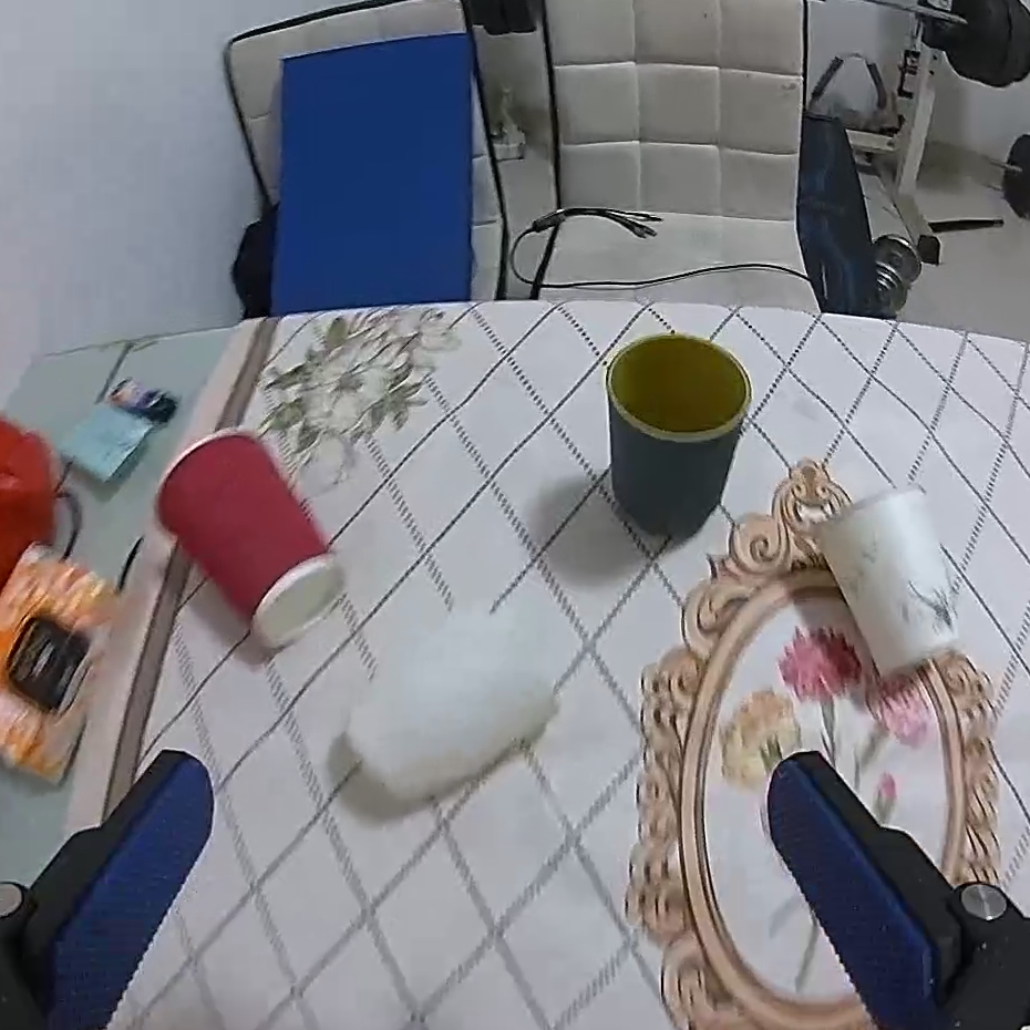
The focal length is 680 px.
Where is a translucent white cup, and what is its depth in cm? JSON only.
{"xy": [454, 701], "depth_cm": 31.3}
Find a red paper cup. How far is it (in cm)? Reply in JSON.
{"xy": [249, 524], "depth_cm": 37.1}
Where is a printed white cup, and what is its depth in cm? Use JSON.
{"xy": [892, 579], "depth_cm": 31.0}
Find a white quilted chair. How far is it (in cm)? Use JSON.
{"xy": [676, 125], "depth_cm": 89.8}
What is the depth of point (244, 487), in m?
0.379
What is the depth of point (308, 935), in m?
0.324
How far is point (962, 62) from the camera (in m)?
1.113
